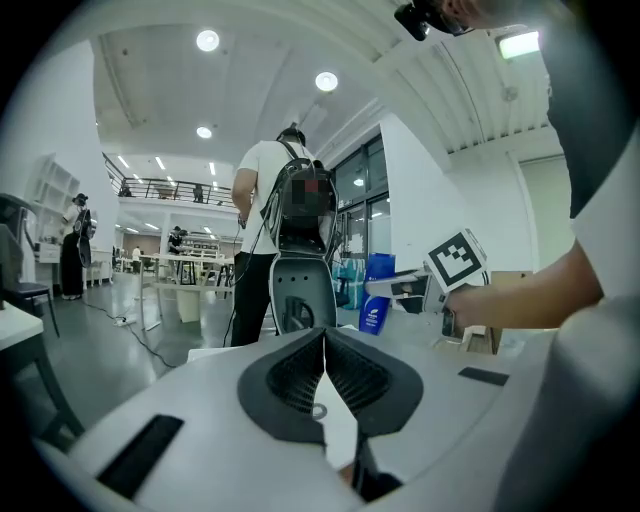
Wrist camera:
Camera-wise, the point at (x=201, y=354) or the point at (x=400, y=256), which is closer? point at (x=201, y=354)
Which is more close to camera, the point at (x=384, y=185) or the point at (x=342, y=283)? point at (x=342, y=283)
I'd like the distance from the camera to the point at (x=218, y=183). Measure in feet. Number only. 17.4
Which of these is closer to the viewer: the point at (x=233, y=155) or the point at (x=420, y=257)? point at (x=420, y=257)
